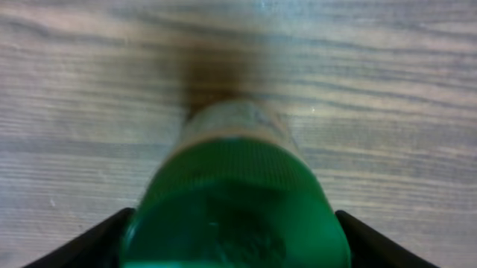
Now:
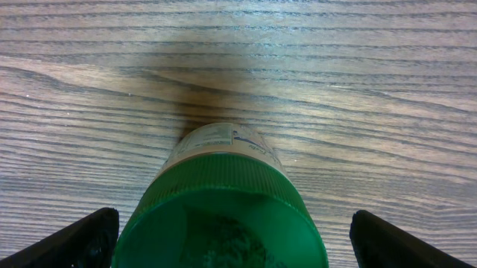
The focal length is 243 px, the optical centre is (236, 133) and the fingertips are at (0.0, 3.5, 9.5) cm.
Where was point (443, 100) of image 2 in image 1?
out of view
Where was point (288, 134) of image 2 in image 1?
[305, 80]
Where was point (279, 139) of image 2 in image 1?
[294, 86]
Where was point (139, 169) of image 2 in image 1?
[143, 125]
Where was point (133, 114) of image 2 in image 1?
[132, 64]
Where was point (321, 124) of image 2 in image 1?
[343, 67]
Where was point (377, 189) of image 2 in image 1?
[405, 140]
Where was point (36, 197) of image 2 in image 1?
[43, 157]
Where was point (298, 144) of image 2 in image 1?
[316, 91]
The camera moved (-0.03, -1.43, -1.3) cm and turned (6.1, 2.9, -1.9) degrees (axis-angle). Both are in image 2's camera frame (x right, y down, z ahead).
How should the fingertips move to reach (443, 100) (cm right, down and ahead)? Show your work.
Same point in image 1: out of view, so can't triangulate
Estimated depth ≈ 14.7 cm
Right of the camera ≈ 12.7 cm
Down from the camera ≈ -2.0 cm
From the fingertips = (right, down, depth) - fingertips = (12.7, -2.0, 14.7) - (0.0, 3.5, 9.5) = (12.7, -5.5, 5.2) cm
Between the fingers? no
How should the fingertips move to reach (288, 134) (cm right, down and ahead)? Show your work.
Same point in image 1: (305, 80)
Lens distortion: small
Corrected for the turn = (305, 80) rotated by (-6.1, -2.9, 1.9) degrees = (292, 109)
Parallax in y = 109 - 134 = -25 px
Pixels from centre = 109 - 133 = -24 px
Depth = (focal length * move down - pixels from centre * move ahead) / parallax = (243 * (-1.43) - (-24) * (-1.3)) / (-25) = (-347.49 - 31.2) / (-25) = -378.69 / (-25) = 15.1 cm
Right of the camera = (x - centre x) * depth / focal length = (288 - 236) * 15.1 / 243 = 3.2 cm
Down from the camera = (y - centre y) * depth / focal length = (134 - 133) * 15.1 / 243 = 0.1 cm
From the fingertips = (right, down, depth) - fingertips = (3.2, 0.1, 15.1) - (0.0, 3.5, 9.5) = (3.2, -3.4, 5.6) cm
Between the fingers? no
